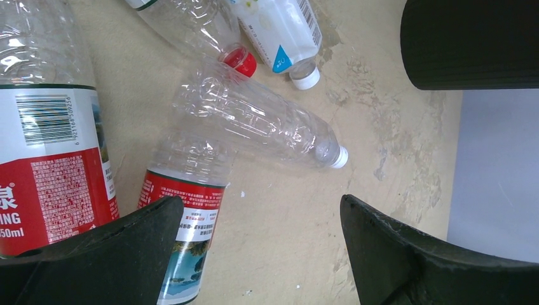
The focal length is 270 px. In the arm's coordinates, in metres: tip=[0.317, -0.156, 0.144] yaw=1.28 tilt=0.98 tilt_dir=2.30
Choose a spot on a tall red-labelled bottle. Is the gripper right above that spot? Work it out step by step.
Tall red-labelled bottle: pixel (56, 184)
Going straight down, the gripper lands at: (205, 183)
Error right in the image ~ -0.087 m
Error up in the image ~ 0.007 m
Image right, in the arm's axes = (cos(yaw), sin(yaw)) = (cos(1.28), sin(1.28)) = (0.287, 0.958)
Image up, in the arm's axes = (-sin(yaw), cos(yaw)) = (-0.958, 0.287)
Move = error right * image right + error up * image up = -0.087 * (0.287, 0.958) + 0.007 * (-0.958, 0.287) = (-0.032, -0.081) m
New position = tip + move = (0.317, -0.156) + (-0.032, -0.081) = (0.285, -0.237) m
Distance to move = sqrt((-0.032)**2 + (-0.081)**2) = 0.087 m
Lined up (within 0.02 m)? 0.087 >= 0.02, so no
